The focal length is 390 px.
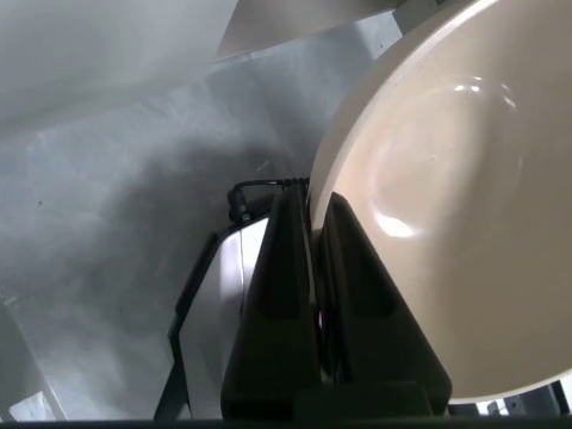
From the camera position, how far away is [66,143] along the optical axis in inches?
24.56

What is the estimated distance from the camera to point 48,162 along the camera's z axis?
0.616 m

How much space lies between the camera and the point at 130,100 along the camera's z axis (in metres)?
0.533

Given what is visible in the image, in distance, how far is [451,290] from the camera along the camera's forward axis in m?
0.180

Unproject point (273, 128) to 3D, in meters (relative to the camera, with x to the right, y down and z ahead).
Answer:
(-0.025, -0.166, 0.751)

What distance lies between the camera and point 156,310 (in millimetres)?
698

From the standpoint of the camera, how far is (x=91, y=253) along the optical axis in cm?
65.0

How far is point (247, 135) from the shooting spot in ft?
2.407

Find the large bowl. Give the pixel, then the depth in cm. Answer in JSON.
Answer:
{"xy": [497, 203], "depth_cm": 18.0}

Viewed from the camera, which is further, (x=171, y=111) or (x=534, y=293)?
(x=171, y=111)

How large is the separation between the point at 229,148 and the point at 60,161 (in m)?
0.281

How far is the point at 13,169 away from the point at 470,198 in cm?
66.3

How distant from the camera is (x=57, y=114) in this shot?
1.469 ft

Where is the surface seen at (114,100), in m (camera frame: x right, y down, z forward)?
(-0.221, -0.147, 0.499)

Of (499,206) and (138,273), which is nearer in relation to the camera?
(499,206)

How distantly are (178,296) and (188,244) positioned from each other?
0.096 metres

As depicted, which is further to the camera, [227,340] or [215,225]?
[215,225]

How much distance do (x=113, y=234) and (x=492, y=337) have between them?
62.7cm

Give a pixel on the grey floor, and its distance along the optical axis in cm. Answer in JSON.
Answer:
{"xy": [80, 238], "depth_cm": 64.3}
